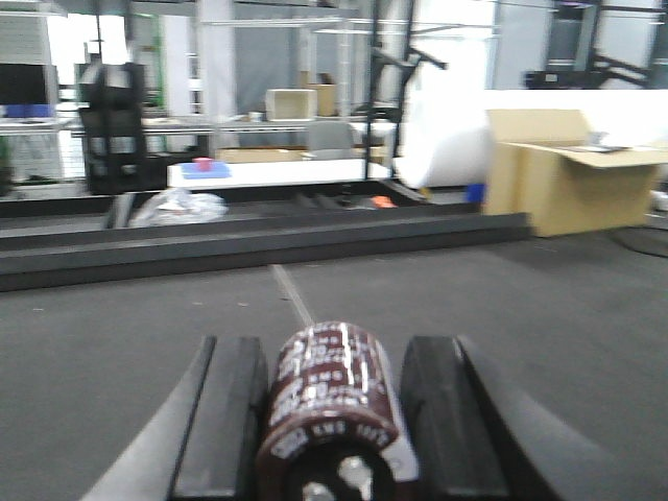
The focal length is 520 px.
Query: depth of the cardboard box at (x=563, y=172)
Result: About 1245 mm.
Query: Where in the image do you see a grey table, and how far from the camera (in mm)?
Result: (x=124, y=354), 800 mm
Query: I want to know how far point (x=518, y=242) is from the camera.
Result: Approximately 1309 mm.
